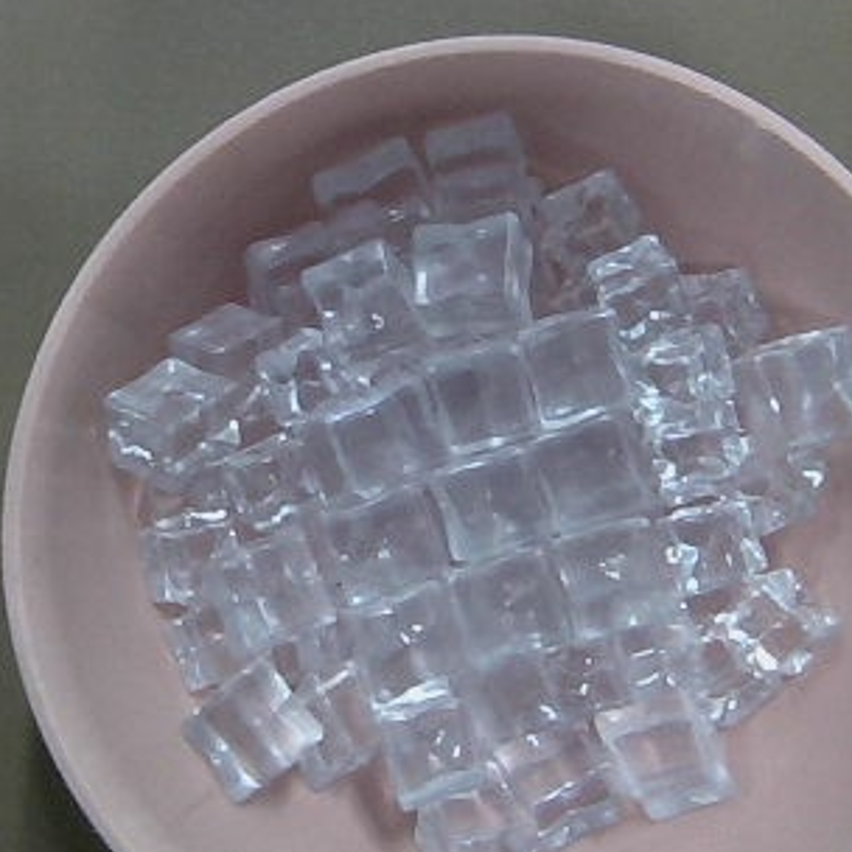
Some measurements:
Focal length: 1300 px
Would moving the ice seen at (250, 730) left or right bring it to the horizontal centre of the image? Right
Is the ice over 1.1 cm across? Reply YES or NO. YES
